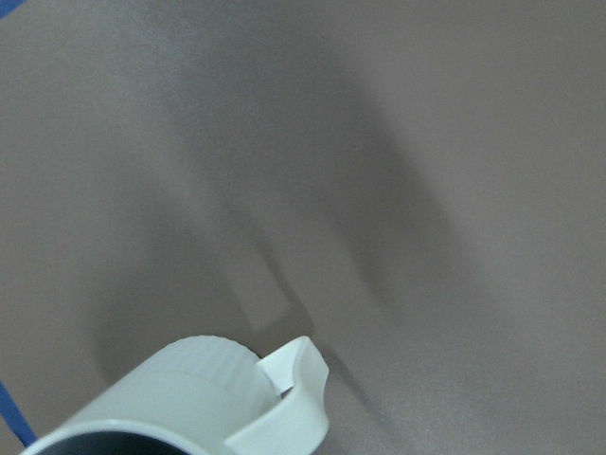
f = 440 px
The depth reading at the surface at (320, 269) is 221 mm.
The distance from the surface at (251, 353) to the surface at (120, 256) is 84 mm.
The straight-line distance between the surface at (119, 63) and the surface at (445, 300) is 203 mm.
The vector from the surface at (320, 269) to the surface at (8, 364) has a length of 174 mm.
